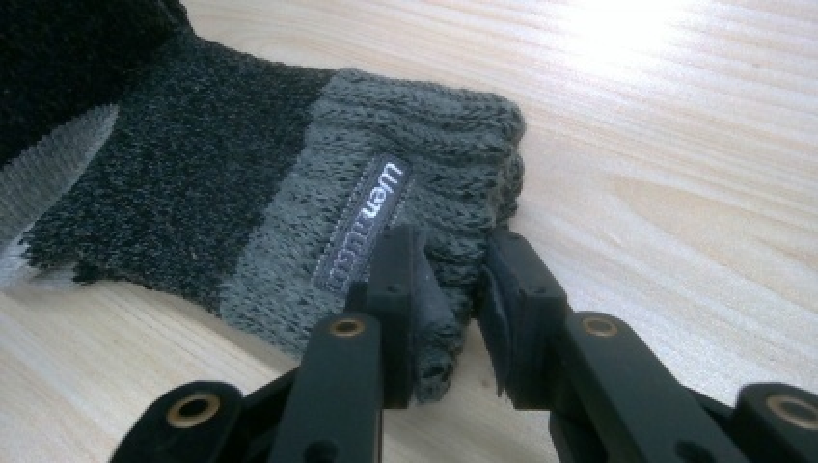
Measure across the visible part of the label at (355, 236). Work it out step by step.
Actual span ≈ 3.5 cm
Edge pixels: (330, 288), (394, 159)
Apparent span = √((394 − 330)² + (288 − 159)²) = 144 px
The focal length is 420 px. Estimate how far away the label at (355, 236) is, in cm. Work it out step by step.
Distance = focal length × actual span ÷ apparent span = 420 × 3.5 ÷ 144 = 10.2 cm
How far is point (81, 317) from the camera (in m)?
0.148
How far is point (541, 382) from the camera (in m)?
0.074
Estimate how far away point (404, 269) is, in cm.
7.9
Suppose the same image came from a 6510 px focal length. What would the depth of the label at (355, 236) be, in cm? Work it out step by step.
Distance = focal length × actual span ÷ apparent span = 6510 × 3.5 ÷ 144 = 158.2 cm
